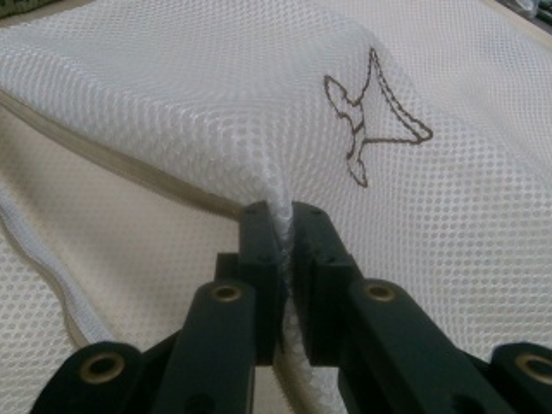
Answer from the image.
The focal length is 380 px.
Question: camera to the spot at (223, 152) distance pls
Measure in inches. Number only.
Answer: 4.7

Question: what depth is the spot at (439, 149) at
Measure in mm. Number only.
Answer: 224

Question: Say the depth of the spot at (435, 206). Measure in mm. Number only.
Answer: 215

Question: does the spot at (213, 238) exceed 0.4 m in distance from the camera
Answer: no

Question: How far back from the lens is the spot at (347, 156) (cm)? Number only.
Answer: 20.8

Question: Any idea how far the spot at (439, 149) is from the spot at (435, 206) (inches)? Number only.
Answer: 1.4

